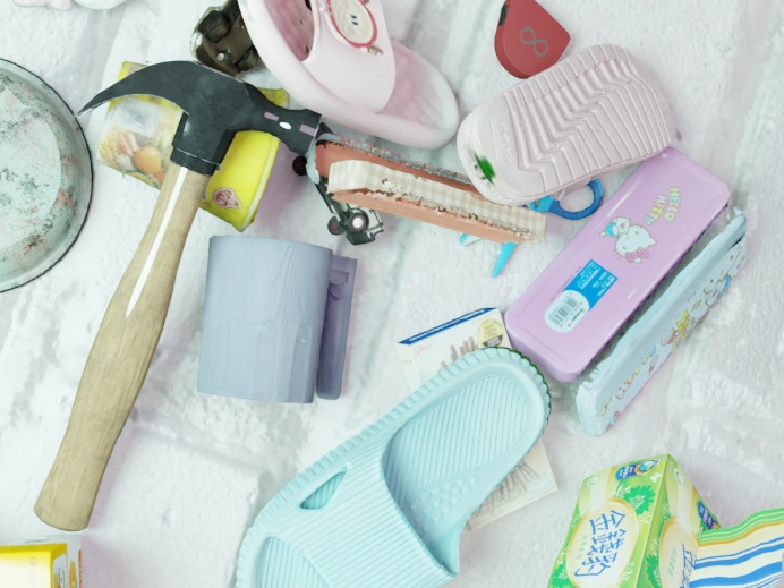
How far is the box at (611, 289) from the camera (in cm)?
81.1
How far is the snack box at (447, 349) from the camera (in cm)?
77.9
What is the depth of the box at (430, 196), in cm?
71.8
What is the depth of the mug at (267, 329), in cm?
70.8
